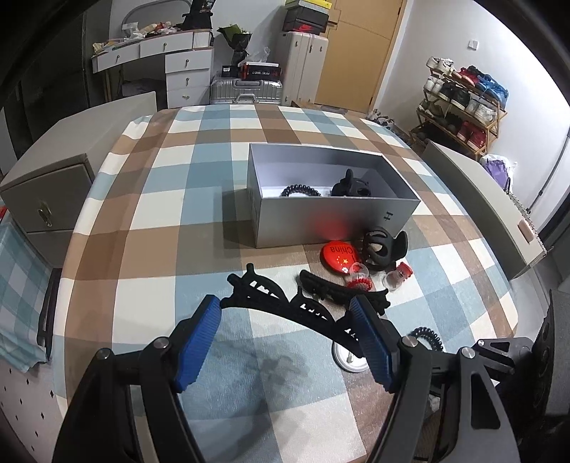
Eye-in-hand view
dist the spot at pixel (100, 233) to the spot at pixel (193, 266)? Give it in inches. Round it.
Roughly 5 in

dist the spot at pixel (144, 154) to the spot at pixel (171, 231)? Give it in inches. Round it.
Roughly 8 in

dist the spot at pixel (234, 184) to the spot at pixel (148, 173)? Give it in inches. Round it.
Roughly 5 in

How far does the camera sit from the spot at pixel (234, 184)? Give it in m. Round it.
Roughly 0.27 m

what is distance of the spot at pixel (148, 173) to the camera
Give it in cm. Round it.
Roughly 26 cm

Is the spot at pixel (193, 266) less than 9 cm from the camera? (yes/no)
No

